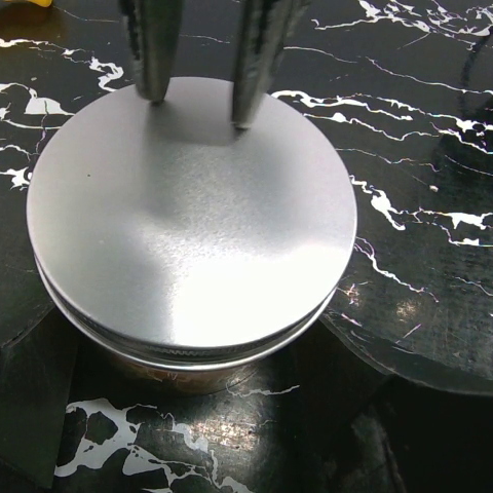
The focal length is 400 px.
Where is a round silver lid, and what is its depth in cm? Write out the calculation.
Pixel: (187, 233)
Opposite edges: (28, 215), (355, 215)
Size in the image = 355 - 28 = 327 px
Physical size ≈ 7.9 cm
Depth = focal length · physical size / size in the image = 400 · 7.9 / 327 = 9.7 cm
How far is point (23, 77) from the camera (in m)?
0.217
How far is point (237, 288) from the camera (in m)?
0.088
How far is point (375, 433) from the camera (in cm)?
7.1
